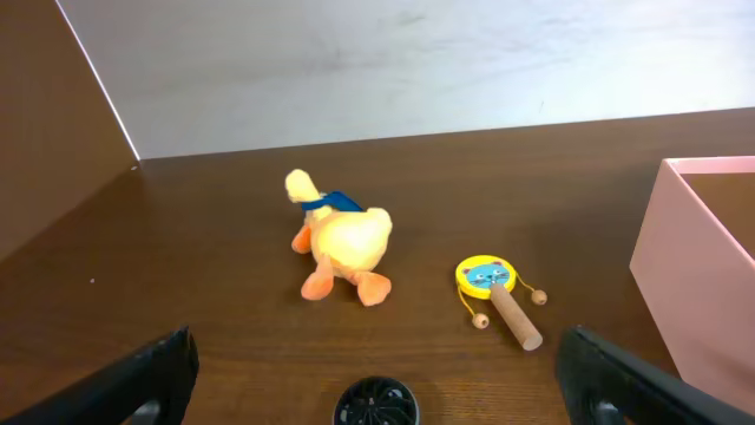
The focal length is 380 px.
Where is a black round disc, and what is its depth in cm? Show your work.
Location: (375, 403)
Edges: (339, 400), (415, 400)
Apparent span = 415 - 339 = 76 px
Real span ≈ 4.8 cm
Depth = focal length · real span / apparent span = 380 · 4.8 / 76 = 24.0 cm
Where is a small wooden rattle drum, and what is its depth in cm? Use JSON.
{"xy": [486, 273], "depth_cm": 32.9}
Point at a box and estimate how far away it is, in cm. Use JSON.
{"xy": [693, 263], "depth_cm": 22.1}
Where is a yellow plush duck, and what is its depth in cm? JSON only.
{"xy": [345, 231], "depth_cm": 33.7}
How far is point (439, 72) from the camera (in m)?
0.566
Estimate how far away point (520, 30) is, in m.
0.522
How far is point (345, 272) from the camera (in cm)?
33.6
